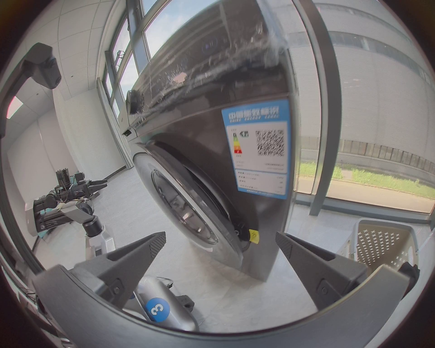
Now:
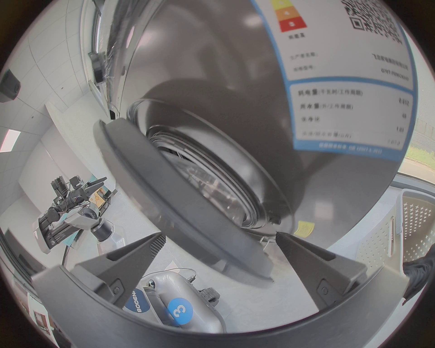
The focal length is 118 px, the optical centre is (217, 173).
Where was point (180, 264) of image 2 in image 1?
[157, 274]
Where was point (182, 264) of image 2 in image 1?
[159, 273]
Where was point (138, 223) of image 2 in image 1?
[118, 230]
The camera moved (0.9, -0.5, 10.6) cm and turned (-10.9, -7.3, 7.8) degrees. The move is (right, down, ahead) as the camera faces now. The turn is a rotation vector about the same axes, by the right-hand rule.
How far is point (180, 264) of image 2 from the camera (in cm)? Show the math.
Match in image 1: (157, 274)
Lens distortion: too large to triangulate
Estimated depth ≈ 59.2 cm
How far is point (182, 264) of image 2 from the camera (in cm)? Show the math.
Match in image 1: (159, 273)
Lens distortion: too large to triangulate
Estimated depth ≈ 59.0 cm
